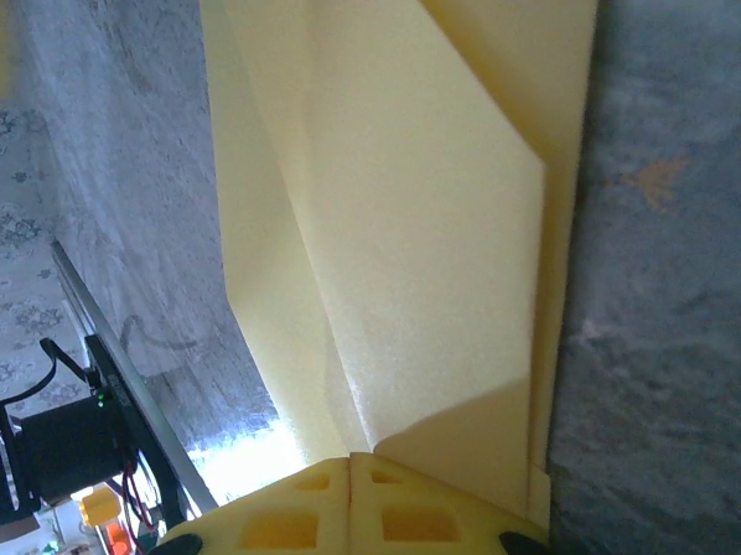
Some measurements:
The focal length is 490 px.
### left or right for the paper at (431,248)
Should be right.

